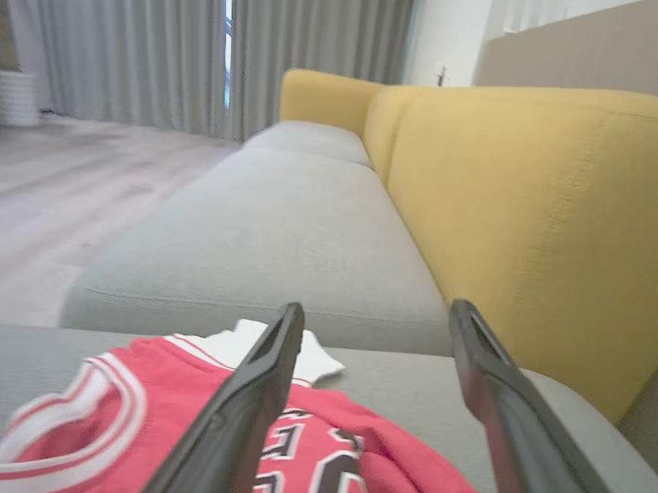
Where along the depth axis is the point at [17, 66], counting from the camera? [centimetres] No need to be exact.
271 centimetres
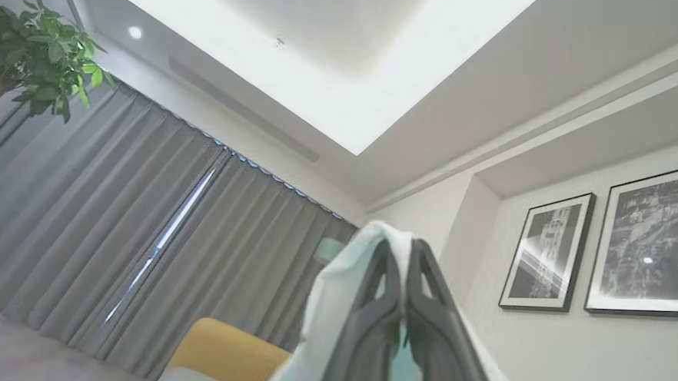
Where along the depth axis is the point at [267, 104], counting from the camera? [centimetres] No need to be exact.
336 centimetres
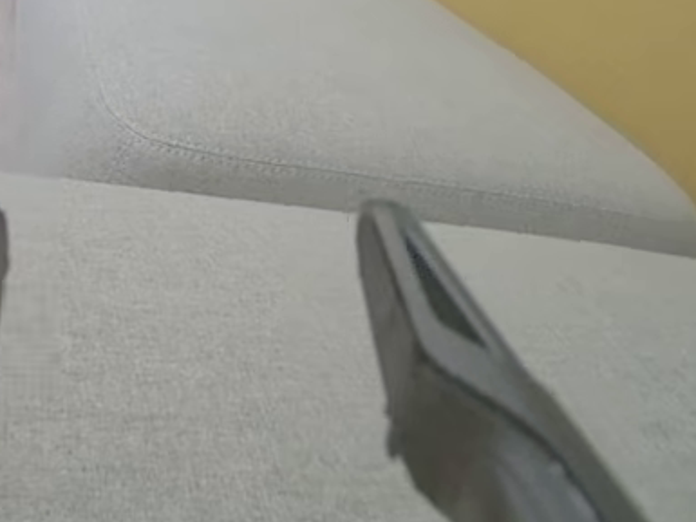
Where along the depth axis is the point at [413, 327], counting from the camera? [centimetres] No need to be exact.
9 centimetres
